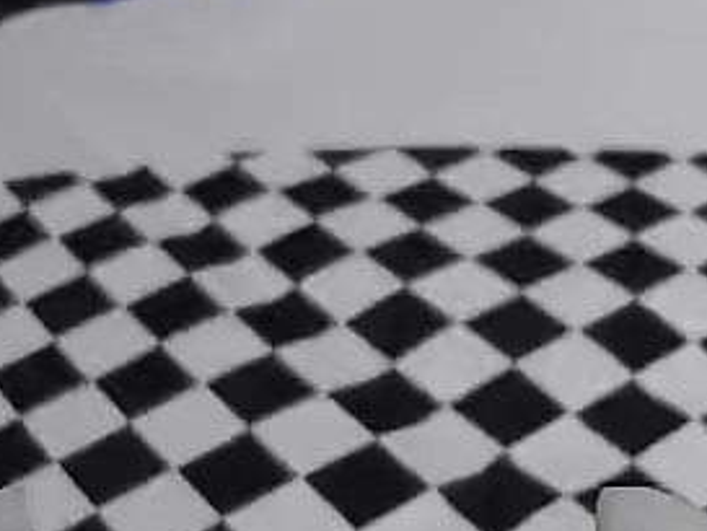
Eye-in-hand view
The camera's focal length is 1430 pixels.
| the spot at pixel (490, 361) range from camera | 0.34 m |
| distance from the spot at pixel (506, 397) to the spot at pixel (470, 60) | 0.17 m |
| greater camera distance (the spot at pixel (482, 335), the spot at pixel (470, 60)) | the spot at pixel (470, 60) |
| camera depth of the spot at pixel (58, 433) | 0.33 m |
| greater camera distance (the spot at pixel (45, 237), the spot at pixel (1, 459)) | the spot at pixel (45, 237) |
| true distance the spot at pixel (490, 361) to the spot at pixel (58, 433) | 0.10 m |
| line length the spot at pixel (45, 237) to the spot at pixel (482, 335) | 0.13 m |
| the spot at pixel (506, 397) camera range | 0.33 m |
